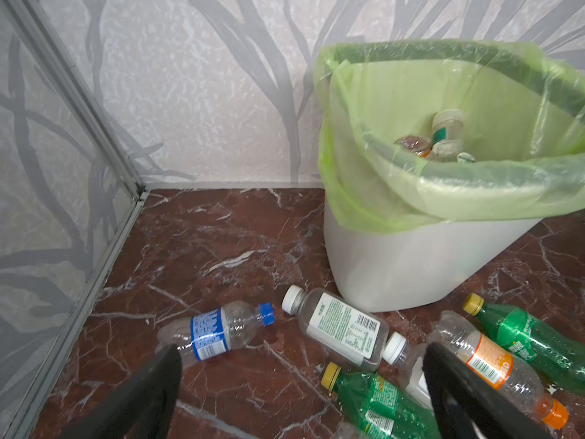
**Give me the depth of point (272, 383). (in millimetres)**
348 mm

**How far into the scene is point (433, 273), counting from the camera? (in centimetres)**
28.1 cm

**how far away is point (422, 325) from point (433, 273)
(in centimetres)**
15.6 cm

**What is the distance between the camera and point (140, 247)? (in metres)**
0.493 m

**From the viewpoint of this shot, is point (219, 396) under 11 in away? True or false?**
false

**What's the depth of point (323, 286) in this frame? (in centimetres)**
43.5 cm

